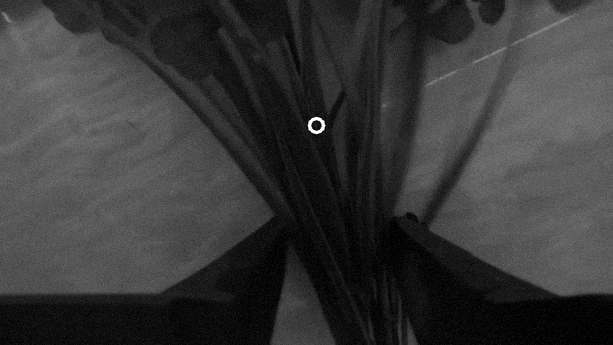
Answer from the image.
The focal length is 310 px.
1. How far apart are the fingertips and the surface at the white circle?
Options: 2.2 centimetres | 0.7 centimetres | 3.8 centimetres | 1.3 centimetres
3.8 centimetres
